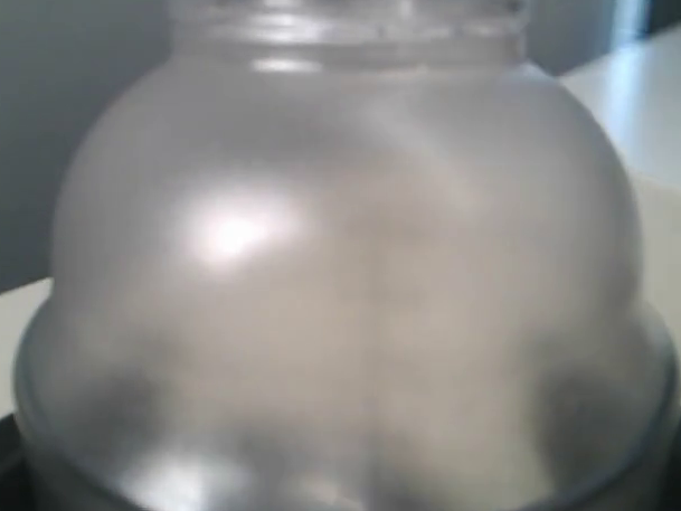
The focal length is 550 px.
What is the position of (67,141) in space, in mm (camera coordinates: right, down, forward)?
(-407, -170, 820)

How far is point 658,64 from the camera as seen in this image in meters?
1.21

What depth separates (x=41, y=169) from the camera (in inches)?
32.22

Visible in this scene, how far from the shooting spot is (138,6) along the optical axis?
794 millimetres

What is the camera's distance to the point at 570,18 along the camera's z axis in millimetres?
1573

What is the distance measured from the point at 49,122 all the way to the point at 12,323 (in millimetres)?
411

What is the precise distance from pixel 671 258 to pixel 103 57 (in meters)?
0.78

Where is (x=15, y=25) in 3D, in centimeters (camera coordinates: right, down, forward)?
(-42.5, -30.1, 71.2)

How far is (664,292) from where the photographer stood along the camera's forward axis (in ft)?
1.79

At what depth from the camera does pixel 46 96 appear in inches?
30.48

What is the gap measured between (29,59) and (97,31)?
9.9 centimetres

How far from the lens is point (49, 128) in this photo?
0.80 meters

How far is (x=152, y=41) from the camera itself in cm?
82.9

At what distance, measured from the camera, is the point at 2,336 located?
0.48m

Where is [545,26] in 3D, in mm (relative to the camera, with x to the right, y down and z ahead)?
(570, -639, 1520)
